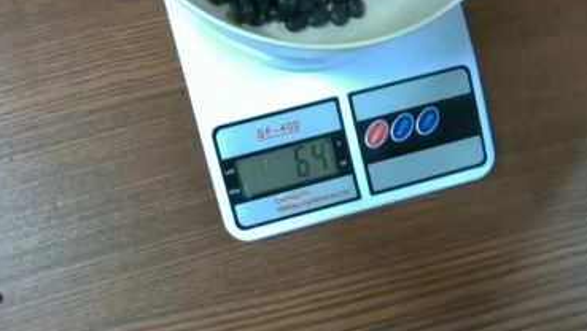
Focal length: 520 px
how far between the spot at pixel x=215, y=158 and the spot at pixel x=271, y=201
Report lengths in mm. 36
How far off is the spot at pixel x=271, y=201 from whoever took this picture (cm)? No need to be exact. 27
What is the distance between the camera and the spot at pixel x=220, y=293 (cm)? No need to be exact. 28
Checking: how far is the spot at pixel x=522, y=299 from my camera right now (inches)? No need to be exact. 12
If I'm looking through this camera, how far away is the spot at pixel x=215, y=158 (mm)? 267
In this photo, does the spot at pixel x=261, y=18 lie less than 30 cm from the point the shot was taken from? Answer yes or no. yes
